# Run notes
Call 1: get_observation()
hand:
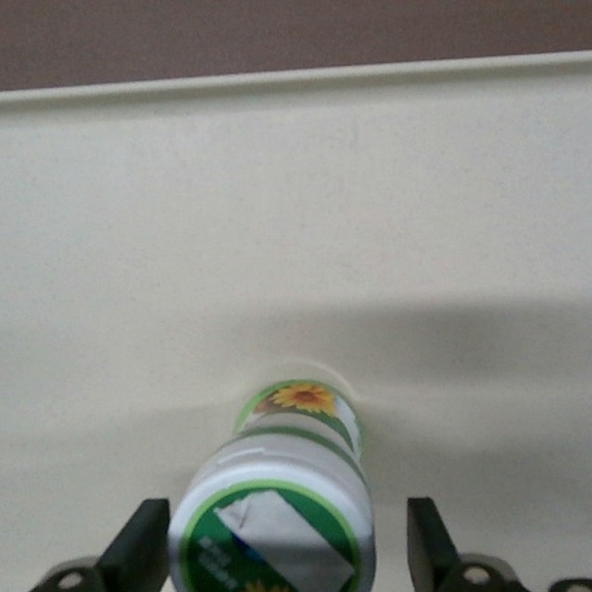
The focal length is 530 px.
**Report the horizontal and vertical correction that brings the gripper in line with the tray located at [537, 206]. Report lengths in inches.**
right by 3.5; up by 3.7

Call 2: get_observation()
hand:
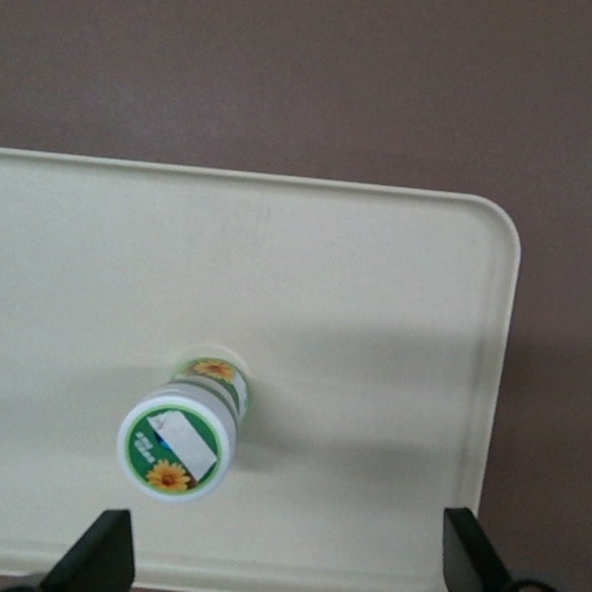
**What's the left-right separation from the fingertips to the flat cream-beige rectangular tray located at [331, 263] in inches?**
right by 0.5

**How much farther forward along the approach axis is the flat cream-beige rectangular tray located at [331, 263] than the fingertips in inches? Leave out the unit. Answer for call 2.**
6.8

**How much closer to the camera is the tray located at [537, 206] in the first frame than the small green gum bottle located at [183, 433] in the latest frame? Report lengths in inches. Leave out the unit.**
1.6

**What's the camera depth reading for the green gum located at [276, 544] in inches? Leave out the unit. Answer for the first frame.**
4.8

